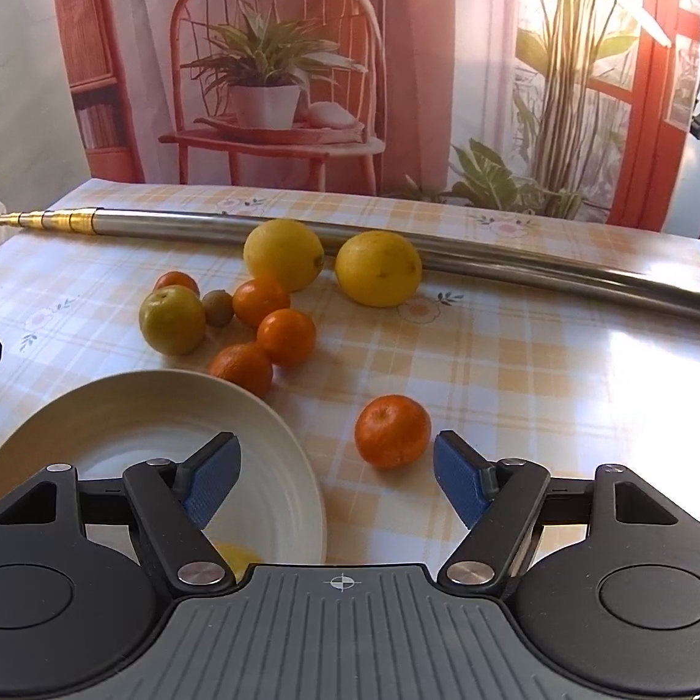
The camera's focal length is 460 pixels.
Operator: Is the yellow checked cloth at x=638, y=405 to the left or right of the cream plate at x=114, y=422 in the image?
Robot: Right
Operator: To place the yellow-green fruit at x=376, y=267 at the yellow checked cloth at x=638, y=405, which direction across the image would it travel, left or right?
Robot: Right
Operator: If the fingers spread to 3 centimeters, is the yellow-green fruit at x=376, y=267 narrow enough for them?
Robot: No
Operator: Which vertical direction in the frame gets the yellow-green fruit at x=376, y=267 over to the yellow checked cloth at x=638, y=405?
Robot: Down
Operator: Looking at the picture, is the cream plate at x=114, y=422 down or up from the yellow-green fruit at x=376, y=267? Just say which.
Robot: Down
